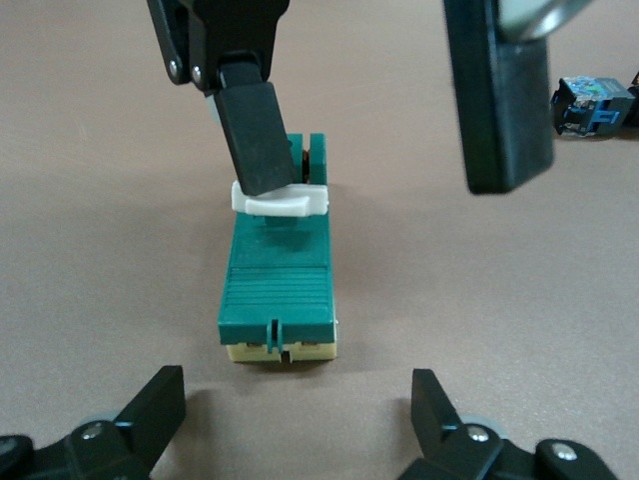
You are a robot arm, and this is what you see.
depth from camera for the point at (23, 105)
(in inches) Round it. 12
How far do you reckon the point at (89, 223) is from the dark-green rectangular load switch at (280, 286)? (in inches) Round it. 5
